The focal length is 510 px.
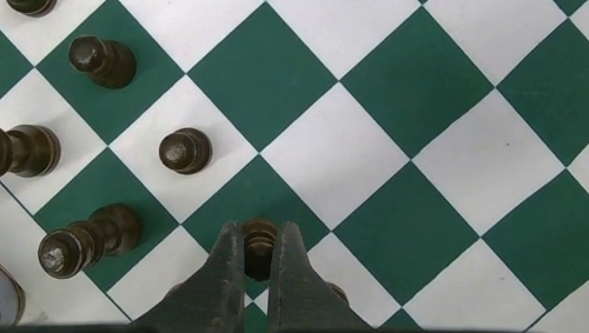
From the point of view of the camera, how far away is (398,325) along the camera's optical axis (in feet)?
0.593

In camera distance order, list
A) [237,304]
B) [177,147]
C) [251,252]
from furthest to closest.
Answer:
[177,147], [251,252], [237,304]

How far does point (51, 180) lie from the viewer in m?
0.177

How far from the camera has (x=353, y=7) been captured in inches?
6.89

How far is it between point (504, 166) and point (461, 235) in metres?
0.029

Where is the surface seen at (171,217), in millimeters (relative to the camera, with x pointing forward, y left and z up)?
(178, 43, -18)

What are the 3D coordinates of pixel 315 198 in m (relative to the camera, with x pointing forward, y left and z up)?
(0.178, -0.007, -0.011)

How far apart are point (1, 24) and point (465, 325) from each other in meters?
0.194

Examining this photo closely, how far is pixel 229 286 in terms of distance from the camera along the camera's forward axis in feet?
0.312

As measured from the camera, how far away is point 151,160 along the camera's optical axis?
177mm

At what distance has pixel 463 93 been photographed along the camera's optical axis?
0.177m

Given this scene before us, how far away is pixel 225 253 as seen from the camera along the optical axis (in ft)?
0.379

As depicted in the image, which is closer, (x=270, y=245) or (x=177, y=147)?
(x=270, y=245)

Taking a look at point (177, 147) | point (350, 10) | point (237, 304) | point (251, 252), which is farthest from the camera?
point (350, 10)

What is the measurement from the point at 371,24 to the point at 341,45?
0.042 feet

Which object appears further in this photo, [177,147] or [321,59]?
[321,59]

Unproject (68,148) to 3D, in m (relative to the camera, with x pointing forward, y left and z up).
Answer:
(0.177, 0.079, 0.006)

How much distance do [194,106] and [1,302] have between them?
9.2cm

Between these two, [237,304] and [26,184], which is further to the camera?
[26,184]

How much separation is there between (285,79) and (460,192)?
0.237 feet

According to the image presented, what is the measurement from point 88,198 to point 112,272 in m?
0.027

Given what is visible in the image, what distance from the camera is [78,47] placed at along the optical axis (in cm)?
14.9

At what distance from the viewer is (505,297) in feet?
0.594
